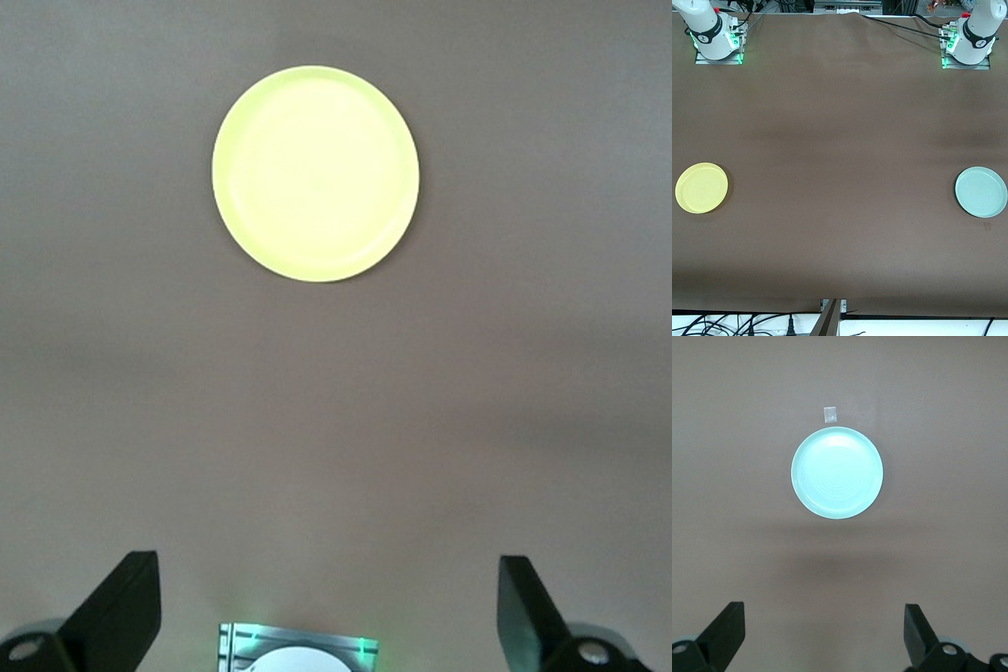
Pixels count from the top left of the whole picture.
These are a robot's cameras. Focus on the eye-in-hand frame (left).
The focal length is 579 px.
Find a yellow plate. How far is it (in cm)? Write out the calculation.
Position in the image: (318, 175)
Opposite edges: (315, 66), (315, 282)
Size in the image = 282 - 66 = 216 px
Real size ≈ 18.7 cm
Distance = focal length · real size / size in the image = 579 · 18.7 / 216 = 50.1 cm
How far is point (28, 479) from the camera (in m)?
0.635
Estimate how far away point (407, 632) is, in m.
0.689
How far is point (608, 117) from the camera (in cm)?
50.6
